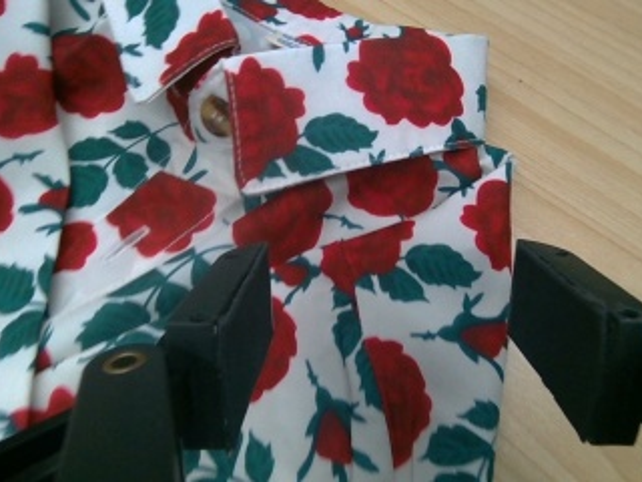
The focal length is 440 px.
Give me the depth of the surface at <307, 318>. -> 0.132 m.
How long would a straight line from the surface at <496, 370> to the surface at <354, 165> be? -> 0.076 m.
For this image, is the surface at <496, 370> less than 0.2 m away from the camera? Yes or no? -> Yes.
From this vantage point, how far off is the surface at <440, 157>? -> 0.150 m.
What depth would a depth sensor at the camera report for the surface at <564, 85>? -> 0.184 m.
Out of the surface at <354, 165> and the surface at <195, 380>, which is closer in? -> The surface at <195, 380>.
Distance of the surface at <564, 85> relative to the surface at <548, 360>? -> 0.153 m.
How far off is the surface at <548, 360> from whoever took this picture? -> 0.081 m.
